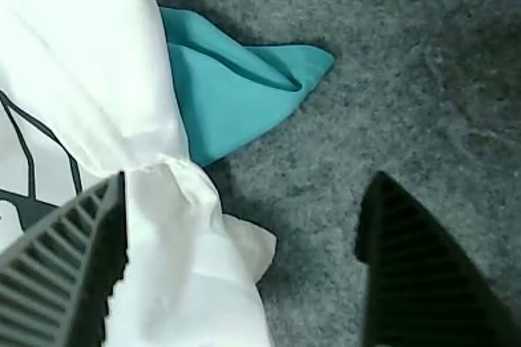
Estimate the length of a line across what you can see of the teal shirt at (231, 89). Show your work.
Physical size ≈ 5.8 cm
Edges: (211, 162), (244, 46)
Apparent size = √((244 − 211)² + (162 − 46)²) = 121 px
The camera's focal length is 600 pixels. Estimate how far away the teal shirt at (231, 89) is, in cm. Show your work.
Distance = focal length × physical size / apparent size = 600 × 5.8 / 121 = 28.8 cm
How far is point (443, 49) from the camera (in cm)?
27.1
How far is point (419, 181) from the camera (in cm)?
26.6
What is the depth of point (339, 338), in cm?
26.8
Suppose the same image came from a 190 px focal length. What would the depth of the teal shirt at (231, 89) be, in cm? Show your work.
Distance = focal length × physical size / apparent size = 190 × 5.8 / 121 = 9.1 cm
